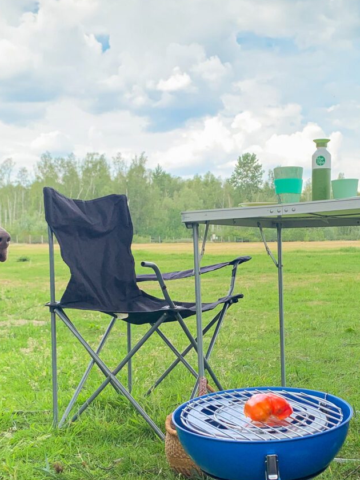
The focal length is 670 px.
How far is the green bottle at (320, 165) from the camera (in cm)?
322.5
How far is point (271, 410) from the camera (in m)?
2.188
